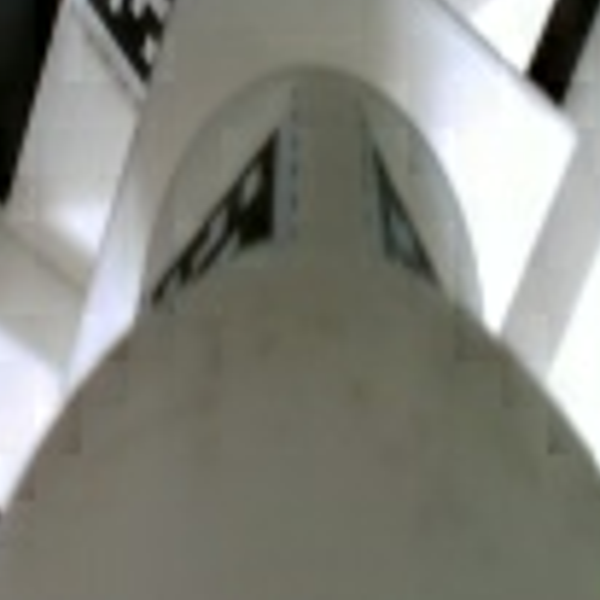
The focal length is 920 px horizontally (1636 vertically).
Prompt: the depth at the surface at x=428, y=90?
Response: approx. 5.5 inches

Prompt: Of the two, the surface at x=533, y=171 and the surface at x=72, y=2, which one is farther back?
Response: the surface at x=72, y=2

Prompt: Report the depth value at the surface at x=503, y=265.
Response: approx. 5.8 inches

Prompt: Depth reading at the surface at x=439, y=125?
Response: approx. 5.6 inches

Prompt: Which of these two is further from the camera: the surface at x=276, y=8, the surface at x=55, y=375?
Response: the surface at x=55, y=375

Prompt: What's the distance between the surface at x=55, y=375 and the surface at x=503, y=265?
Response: approx. 3.3 inches

